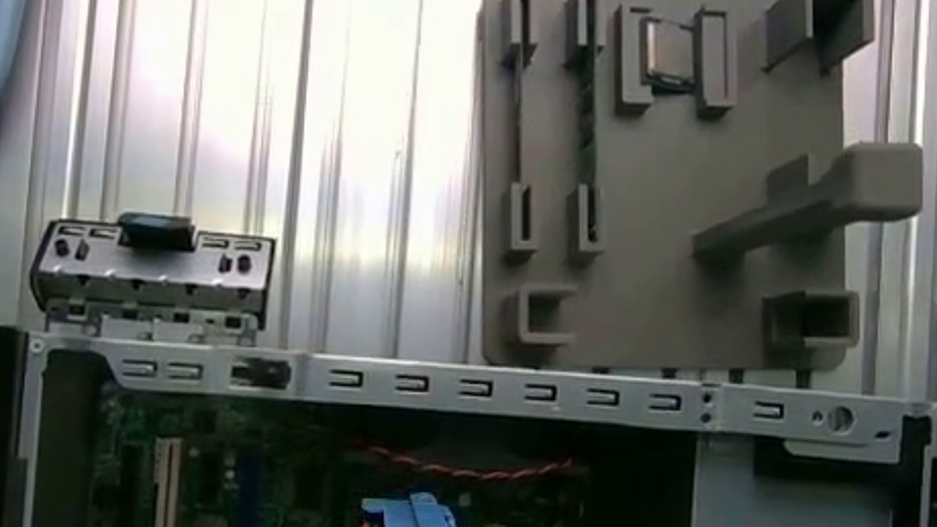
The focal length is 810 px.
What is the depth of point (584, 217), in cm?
42.4
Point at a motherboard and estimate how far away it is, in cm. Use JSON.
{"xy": [223, 509], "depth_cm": 42.0}
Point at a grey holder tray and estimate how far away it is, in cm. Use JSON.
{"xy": [672, 182], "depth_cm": 45.1}
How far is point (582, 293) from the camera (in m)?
0.445
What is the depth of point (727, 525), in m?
0.294
